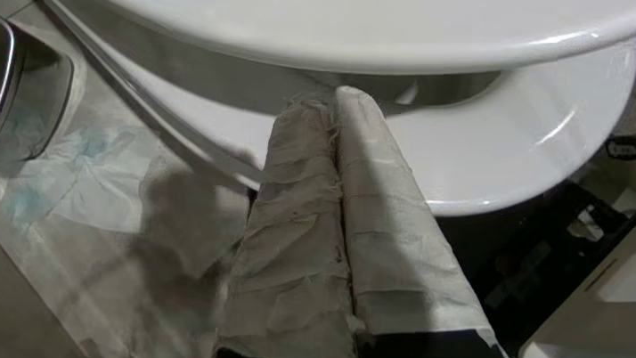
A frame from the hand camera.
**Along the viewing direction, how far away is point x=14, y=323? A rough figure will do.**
82 cm

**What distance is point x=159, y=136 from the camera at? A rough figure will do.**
86 cm

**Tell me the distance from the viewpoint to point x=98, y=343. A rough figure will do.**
86 cm

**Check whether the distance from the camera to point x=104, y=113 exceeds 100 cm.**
No

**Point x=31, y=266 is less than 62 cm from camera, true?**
No

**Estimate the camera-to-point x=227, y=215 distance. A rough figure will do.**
88 cm

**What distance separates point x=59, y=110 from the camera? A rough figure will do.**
84 cm

